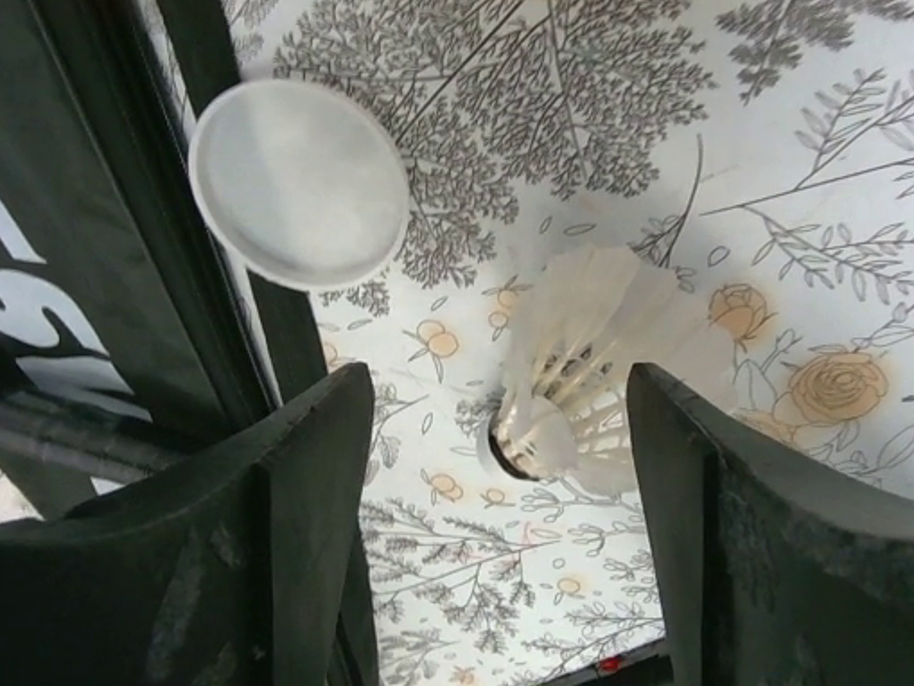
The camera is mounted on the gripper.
Q: To make space for a caption beside the white round lid, away from the shuttlecock, should the image be padded on the left or right edge?
A) left
B) right
A: A
Q: To slide the shuttlecock away from the centre of the photo, which side of it should you push on, right or left?
A) right
B) left
A: B
Q: When a scanner sweeps this picture from top to bottom, does it reach the shuttlecock earlier than the white round lid?
A) yes
B) no
A: B
